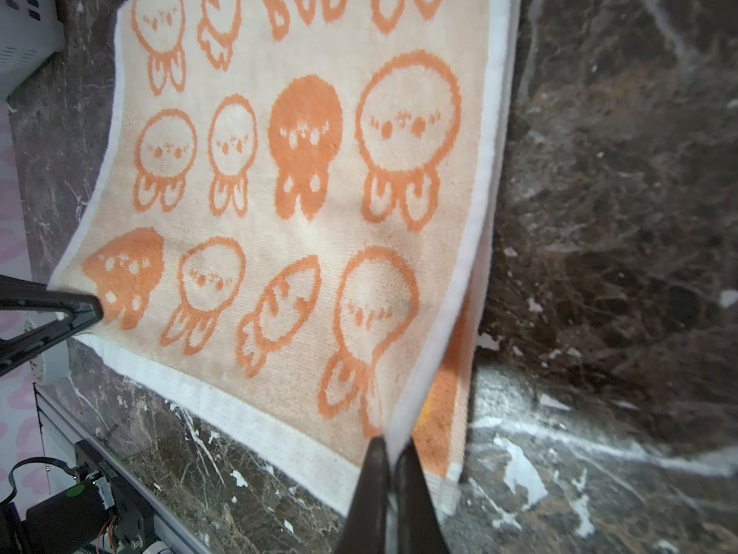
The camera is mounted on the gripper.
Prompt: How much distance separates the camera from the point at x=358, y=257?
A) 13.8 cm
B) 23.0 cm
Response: A

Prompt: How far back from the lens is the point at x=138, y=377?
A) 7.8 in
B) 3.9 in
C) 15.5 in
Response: A

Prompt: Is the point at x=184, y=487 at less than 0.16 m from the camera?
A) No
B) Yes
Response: A

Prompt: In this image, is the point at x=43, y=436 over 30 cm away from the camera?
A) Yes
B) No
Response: A

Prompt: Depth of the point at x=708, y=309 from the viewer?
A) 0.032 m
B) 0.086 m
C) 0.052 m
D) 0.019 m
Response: B

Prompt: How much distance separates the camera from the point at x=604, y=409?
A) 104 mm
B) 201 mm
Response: A

